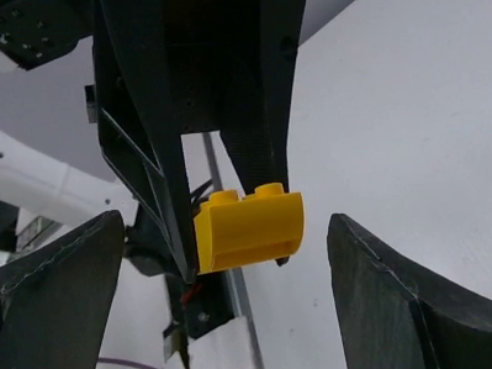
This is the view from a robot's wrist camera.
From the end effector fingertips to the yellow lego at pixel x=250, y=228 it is 10 mm.
